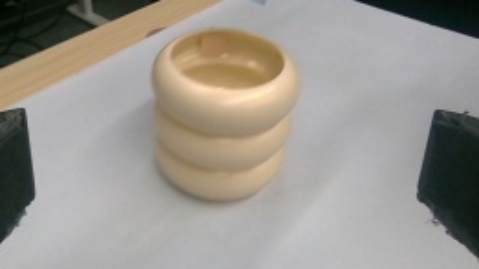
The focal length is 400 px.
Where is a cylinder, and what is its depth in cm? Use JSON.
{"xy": [229, 156], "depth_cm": 26.3}
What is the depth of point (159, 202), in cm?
29.6
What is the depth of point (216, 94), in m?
0.243
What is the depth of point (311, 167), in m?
0.329
